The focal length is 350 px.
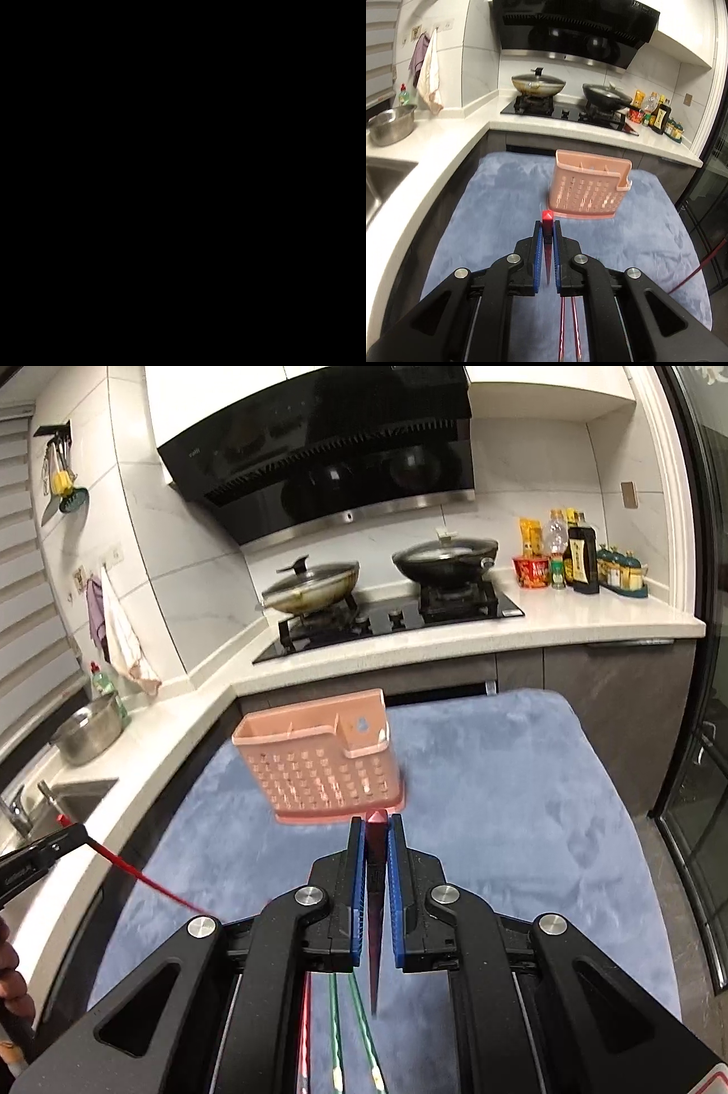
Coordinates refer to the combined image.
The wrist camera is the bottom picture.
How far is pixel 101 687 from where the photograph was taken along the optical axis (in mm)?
901

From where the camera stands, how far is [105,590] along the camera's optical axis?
0.743m

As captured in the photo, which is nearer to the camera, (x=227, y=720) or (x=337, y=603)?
(x=227, y=720)

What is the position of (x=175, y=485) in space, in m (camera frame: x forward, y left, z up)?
(0.799, 0.624, 0.804)

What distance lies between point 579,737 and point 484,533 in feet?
3.182

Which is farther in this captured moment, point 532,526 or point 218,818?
point 532,526

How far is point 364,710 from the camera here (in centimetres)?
42.3

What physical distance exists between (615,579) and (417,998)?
1238mm

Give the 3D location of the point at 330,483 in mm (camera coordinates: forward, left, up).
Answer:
(932, 120, 812)

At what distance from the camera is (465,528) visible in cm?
107.6

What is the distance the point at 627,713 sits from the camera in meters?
0.764

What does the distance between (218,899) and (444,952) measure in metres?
0.420

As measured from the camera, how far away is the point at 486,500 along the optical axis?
3.281ft

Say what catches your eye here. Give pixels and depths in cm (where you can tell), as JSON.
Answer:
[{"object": "blue cloth", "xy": [487, 814], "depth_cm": 39.5}, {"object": "dark red chopstick", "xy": [375, 903]}, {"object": "pink perforated utensil basket", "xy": [319, 769], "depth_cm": 40.6}]

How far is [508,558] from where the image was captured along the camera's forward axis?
3.635 ft

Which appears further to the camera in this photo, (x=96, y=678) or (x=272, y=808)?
(x=96, y=678)

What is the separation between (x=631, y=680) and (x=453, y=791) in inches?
26.69

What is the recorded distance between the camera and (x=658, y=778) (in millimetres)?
865
